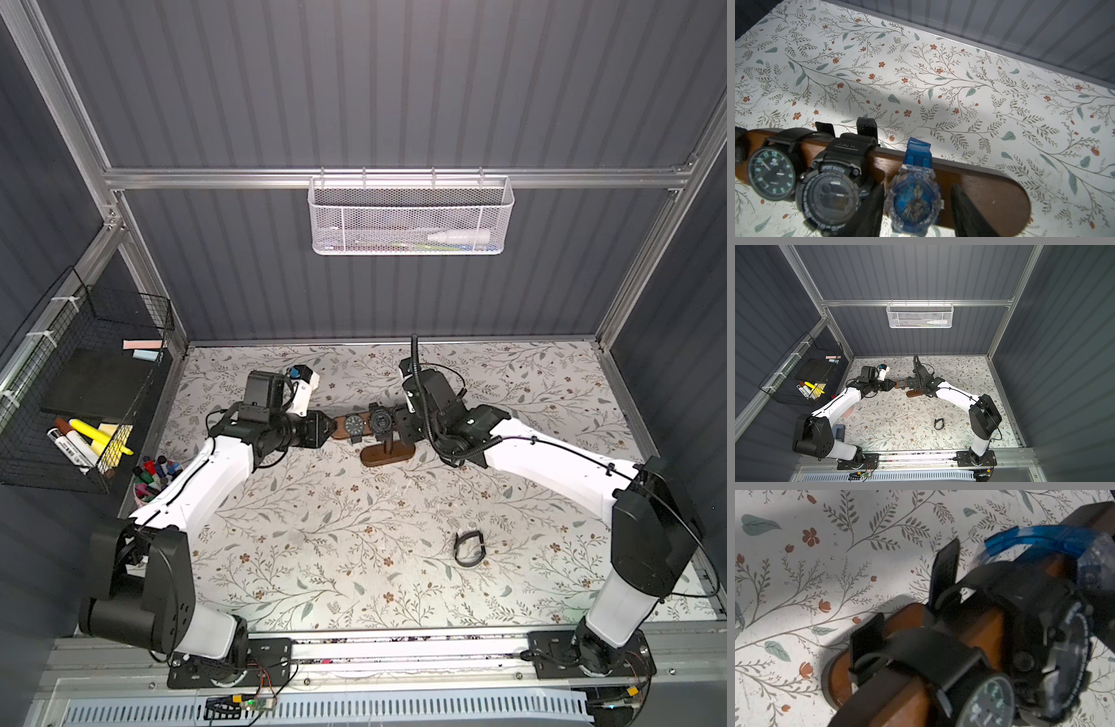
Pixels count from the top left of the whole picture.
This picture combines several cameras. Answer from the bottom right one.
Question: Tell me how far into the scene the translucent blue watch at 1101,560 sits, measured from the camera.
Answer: 0.174 m from the camera.

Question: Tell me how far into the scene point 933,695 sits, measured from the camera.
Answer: 0.103 m from the camera.

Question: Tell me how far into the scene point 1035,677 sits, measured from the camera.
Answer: 0.132 m from the camera.

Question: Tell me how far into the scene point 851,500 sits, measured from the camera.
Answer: 0.301 m from the camera.

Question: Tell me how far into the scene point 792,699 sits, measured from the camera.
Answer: 0.222 m from the camera.

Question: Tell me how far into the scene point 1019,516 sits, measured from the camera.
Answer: 0.467 m from the camera.

